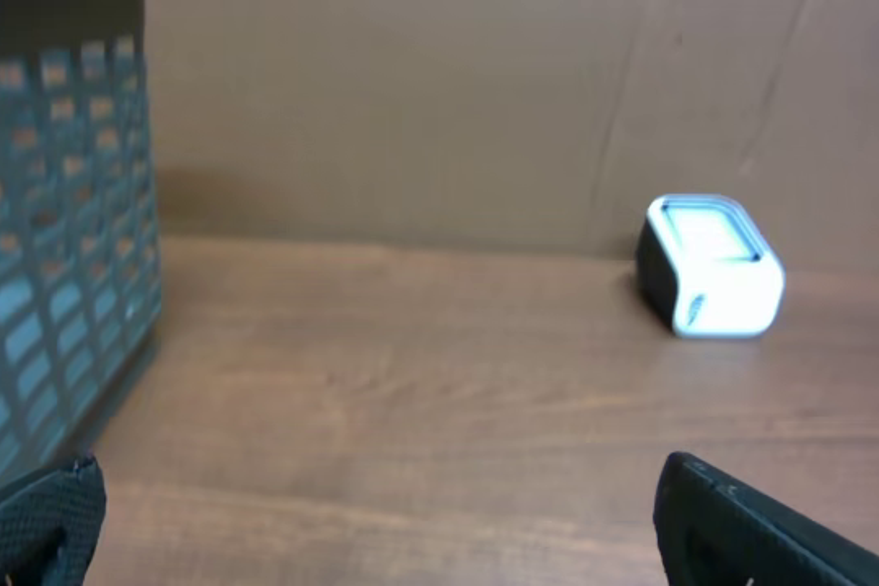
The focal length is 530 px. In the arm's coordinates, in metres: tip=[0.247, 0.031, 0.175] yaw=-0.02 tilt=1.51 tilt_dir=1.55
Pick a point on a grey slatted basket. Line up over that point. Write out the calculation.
Grey slatted basket: pixel (5, 254)
Going straight down, the gripper lands: below the picture
Error right in the picture ≈ -0.165 m
Error up in the picture ≈ 0.150 m
Picture right, in the arm's axes = (cos(yaw), sin(yaw)) = (cos(-0.02), sin(-0.02)) = (1.000, -0.020)
Picture up, in the arm's axes = (-sin(yaw), cos(yaw)) = (0.020, 1.000)
Move = error right × picture right + error up × picture up = -0.165 × (1.000, -0.020) + 0.150 × (0.020, 1.000) = (-0.162, 0.153) m
New position = tip + move = (0.247, 0.031) + (-0.162, 0.153) = (0.085, 0.184) m
Distance to move = √((-0.162)² + 0.153²) = 0.223 m
Lined up before the move (within 0.02 m)? 0.223 ≥ 0.02, so no
